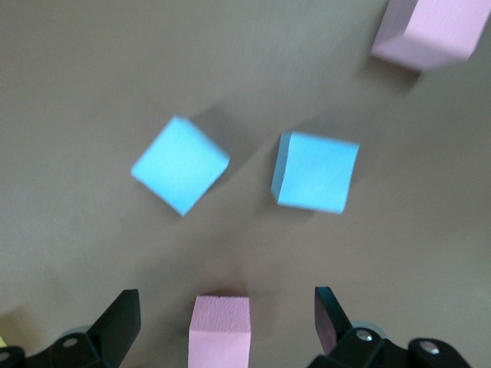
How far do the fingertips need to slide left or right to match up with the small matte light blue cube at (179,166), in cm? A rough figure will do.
Left: 5 cm.
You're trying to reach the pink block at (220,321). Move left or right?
Left.
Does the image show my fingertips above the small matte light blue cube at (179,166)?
No.
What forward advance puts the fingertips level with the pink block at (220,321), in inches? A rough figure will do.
5 in.
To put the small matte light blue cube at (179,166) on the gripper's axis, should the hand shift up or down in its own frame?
Up.
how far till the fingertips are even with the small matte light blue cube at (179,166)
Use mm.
96 mm.
